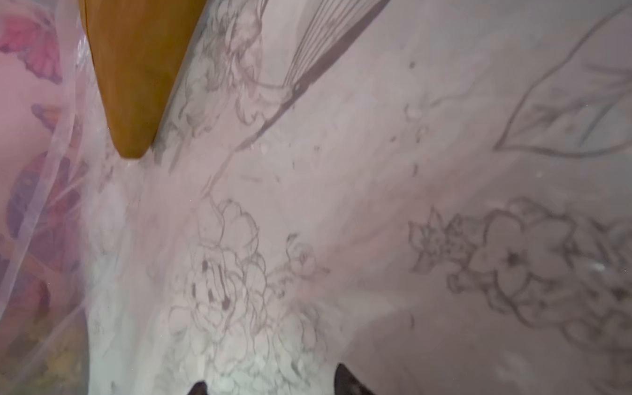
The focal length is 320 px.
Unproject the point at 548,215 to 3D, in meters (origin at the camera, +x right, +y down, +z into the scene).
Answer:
(0.053, 0.004, 0.082)

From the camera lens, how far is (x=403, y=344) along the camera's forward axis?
99 mm

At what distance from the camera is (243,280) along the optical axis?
15.3 cm

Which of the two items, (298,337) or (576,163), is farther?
(298,337)

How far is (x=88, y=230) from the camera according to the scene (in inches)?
14.79

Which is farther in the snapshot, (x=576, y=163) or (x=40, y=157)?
(x=40, y=157)

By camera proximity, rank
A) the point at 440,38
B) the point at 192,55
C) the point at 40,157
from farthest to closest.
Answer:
the point at 40,157 > the point at 192,55 > the point at 440,38

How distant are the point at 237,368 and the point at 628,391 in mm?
136

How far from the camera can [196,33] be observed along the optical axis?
21.6cm

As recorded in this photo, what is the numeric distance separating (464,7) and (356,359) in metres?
0.106

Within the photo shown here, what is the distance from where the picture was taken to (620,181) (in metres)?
0.075

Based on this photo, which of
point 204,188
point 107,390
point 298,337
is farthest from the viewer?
point 107,390

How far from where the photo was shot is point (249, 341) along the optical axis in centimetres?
14.6

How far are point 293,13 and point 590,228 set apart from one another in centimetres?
13.0

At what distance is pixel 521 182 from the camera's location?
0.086 meters

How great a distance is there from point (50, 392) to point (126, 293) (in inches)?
7.13

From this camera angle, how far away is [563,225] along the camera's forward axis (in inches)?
3.14

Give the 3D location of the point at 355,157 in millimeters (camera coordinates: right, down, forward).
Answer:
(13, -13, 118)

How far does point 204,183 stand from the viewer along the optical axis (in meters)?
0.188

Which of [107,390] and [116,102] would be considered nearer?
[116,102]

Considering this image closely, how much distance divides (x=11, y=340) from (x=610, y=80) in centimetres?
48.5

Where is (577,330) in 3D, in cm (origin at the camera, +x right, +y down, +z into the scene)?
(5.6, 2.7, 7.6)
